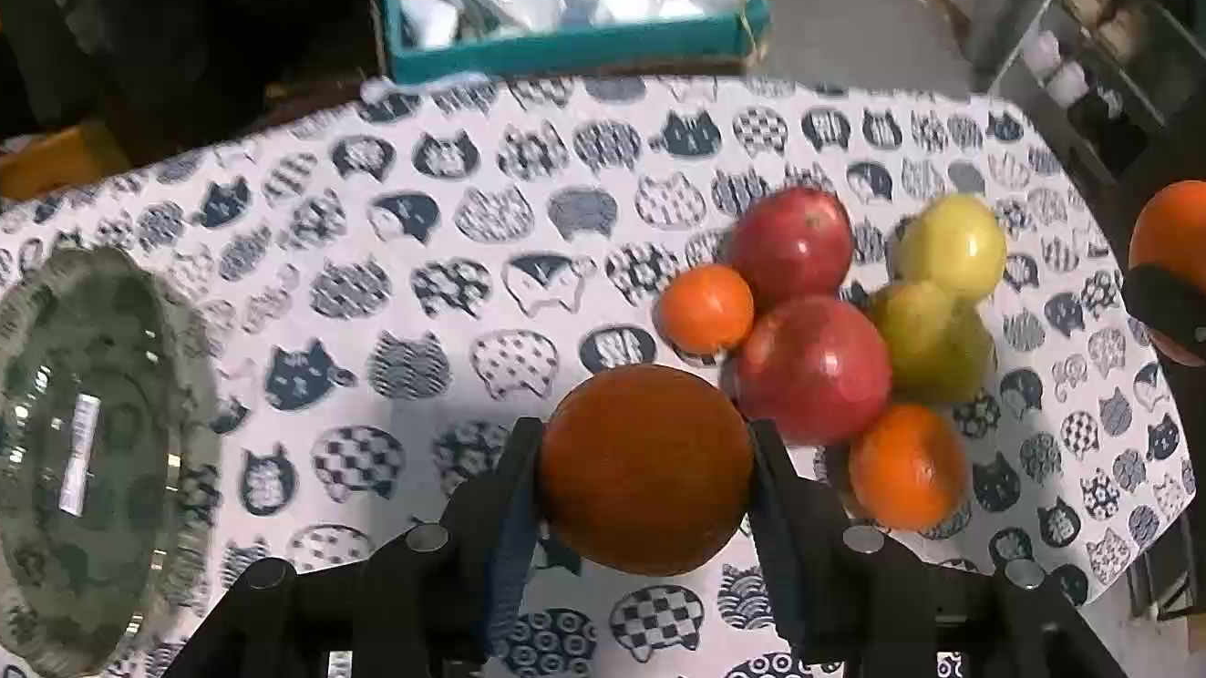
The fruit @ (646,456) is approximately 40 mm in width.
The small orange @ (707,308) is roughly 47 mm across.
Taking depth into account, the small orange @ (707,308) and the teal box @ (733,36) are 334 mm apart.
